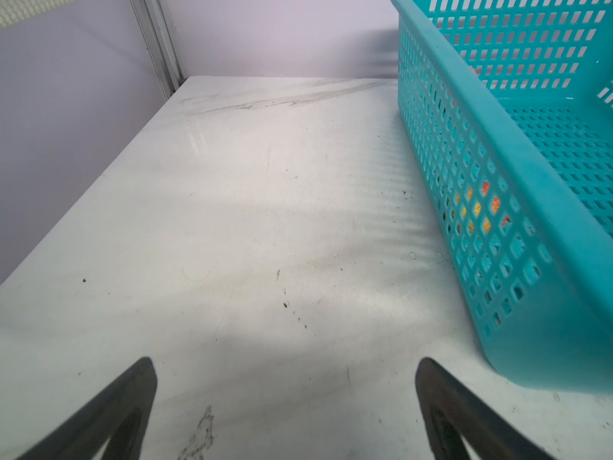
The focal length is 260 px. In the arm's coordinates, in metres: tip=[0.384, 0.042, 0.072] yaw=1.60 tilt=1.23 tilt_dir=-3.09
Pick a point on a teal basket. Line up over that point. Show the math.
Teal basket: pixel (530, 88)
Spot straight below the gripper: (293, 410)
Gap right in the picture ≈ 0.273 m
Gap up in the picture ≈ 0.271 m
Picture right, in the arm's axes = (cos(yaw), sin(yaw)) = (cos(1.60), sin(1.60)) = (-0.029, 1.000)
Picture up, in the arm's axes = (-sin(yaw), cos(yaw)) = (-1.000, -0.029)
Move = gap right × picture right + gap up × picture up = 0.273 × (-0.029, 1.000) + 0.271 × (-1.000, -0.029) = (-0.279, 0.265) m
Target = tip + move = (0.384, 0.042) + (-0.279, 0.265) = (0.105, 0.307) m
Length of the move = √((-0.279)² + 0.265²) = 0.385 m
Lined up before the move (within 0.02 m)? 0.385 ≥ 0.02, so no
